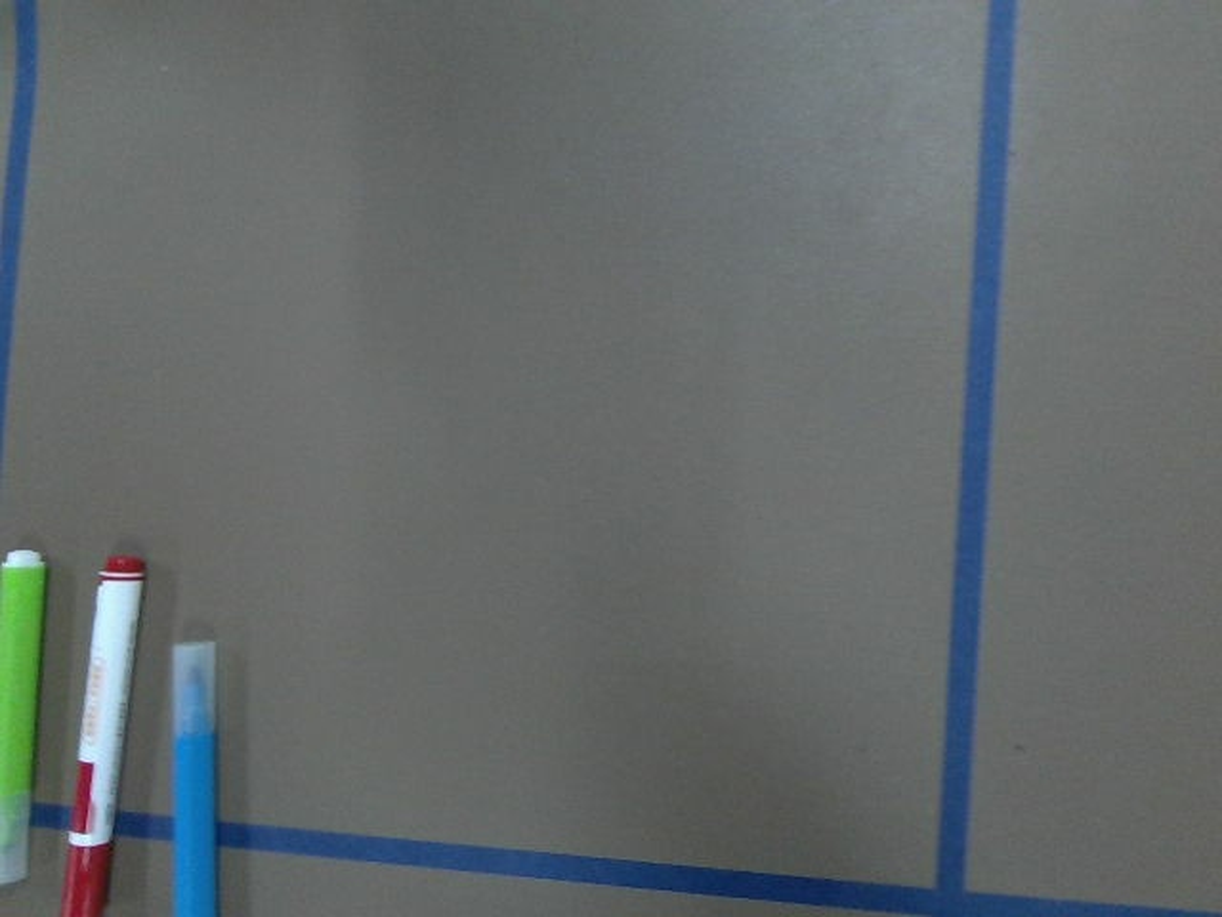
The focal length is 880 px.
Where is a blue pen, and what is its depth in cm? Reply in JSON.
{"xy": [193, 658], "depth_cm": 35.8}
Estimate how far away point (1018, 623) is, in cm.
32.5
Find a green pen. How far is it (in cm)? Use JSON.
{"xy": [23, 572], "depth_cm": 36.0}
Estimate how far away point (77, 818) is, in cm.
35.0
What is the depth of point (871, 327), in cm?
33.6
